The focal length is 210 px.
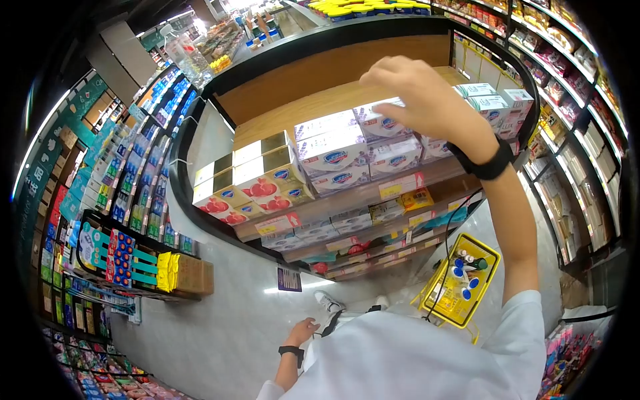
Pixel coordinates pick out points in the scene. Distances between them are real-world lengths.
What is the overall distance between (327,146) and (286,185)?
95mm

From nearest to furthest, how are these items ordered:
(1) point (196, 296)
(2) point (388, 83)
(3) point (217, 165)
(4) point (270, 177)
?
(2) point (388, 83)
(4) point (270, 177)
(3) point (217, 165)
(1) point (196, 296)

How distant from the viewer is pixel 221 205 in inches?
13.17

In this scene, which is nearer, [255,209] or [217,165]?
[217,165]

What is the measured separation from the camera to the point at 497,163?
0.17 metres

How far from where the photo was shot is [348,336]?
14.31 inches

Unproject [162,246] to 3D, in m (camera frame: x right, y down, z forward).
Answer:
(-1.422, 0.387, 1.359)

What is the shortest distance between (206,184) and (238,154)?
0.08 m

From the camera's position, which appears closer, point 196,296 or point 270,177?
point 270,177

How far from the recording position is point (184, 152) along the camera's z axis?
1.022ft

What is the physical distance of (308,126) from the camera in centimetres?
30.2

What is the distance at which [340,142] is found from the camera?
0.28 meters

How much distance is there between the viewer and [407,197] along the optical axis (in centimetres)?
57.1

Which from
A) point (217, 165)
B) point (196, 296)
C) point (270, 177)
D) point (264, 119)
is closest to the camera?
point (270, 177)

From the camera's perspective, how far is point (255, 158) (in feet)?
1.00

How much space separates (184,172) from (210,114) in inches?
10.43

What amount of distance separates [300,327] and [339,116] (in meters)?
0.59

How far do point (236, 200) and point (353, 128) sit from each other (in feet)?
0.74

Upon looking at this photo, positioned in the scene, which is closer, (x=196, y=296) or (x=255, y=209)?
(x=255, y=209)

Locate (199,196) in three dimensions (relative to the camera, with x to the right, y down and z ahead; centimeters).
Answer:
(-21.4, -1.1, 30.6)

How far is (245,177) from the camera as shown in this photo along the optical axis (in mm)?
295

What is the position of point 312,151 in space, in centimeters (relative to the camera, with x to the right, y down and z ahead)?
(-1.6, -7.2, 28.1)

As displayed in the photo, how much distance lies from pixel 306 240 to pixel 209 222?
0.28 meters
